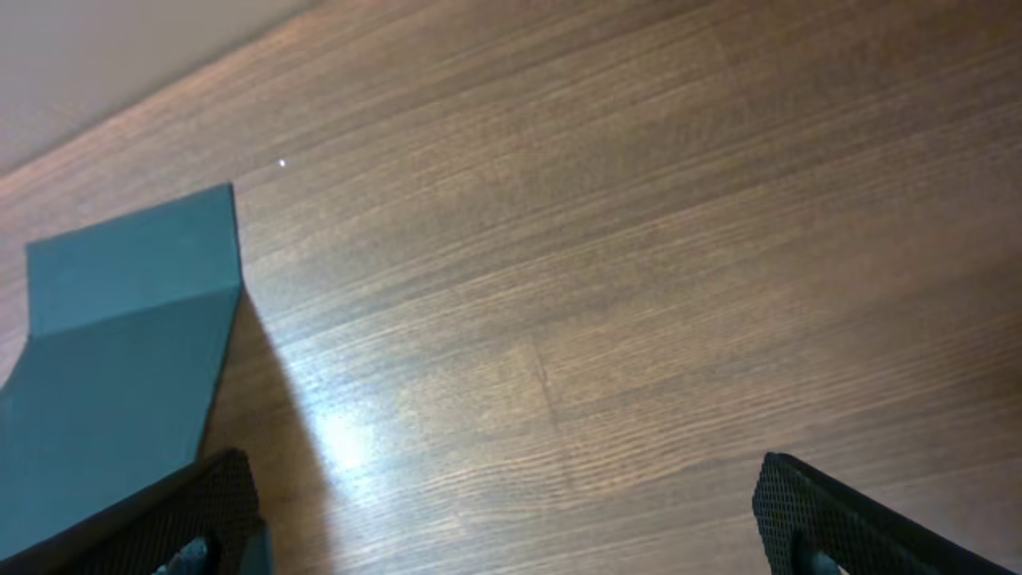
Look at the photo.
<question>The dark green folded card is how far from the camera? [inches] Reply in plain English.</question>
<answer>About 14.7 inches.</answer>
